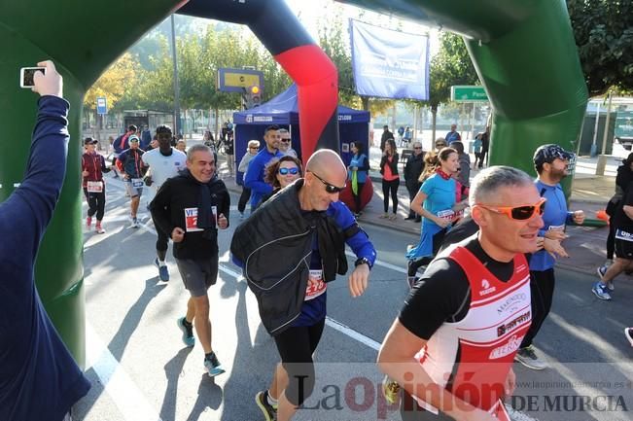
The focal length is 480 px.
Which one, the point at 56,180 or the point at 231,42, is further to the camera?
the point at 231,42

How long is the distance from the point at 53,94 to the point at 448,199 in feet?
13.5

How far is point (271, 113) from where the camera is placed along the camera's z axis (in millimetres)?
13125

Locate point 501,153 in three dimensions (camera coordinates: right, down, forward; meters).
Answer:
(3.07, -0.95, 7.96)

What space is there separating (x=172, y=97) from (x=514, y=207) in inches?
1351

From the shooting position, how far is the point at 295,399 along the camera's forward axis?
2.83 m

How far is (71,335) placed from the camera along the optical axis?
11.5ft

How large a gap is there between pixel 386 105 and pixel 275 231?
3075cm

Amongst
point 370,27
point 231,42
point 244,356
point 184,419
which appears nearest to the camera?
point 184,419

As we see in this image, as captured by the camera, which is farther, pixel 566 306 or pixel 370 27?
pixel 370 27

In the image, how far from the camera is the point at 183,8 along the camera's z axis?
6.62 m

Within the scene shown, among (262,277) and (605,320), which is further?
(605,320)

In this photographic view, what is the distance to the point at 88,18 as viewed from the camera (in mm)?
3098

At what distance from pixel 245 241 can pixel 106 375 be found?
206 centimetres

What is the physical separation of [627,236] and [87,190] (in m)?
8.68

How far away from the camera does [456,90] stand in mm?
11258

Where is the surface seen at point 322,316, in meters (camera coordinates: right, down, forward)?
(0.04, 0.66, 2.98)

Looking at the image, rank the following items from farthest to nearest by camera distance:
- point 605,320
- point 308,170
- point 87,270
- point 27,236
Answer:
point 87,270
point 605,320
point 308,170
point 27,236

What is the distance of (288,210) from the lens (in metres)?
2.71

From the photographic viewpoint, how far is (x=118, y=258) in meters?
7.45

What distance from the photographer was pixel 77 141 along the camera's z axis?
3.44 meters

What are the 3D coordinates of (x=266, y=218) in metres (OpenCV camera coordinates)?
(-0.28, 0.04, 2.74)

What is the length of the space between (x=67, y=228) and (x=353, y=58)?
7.60 m
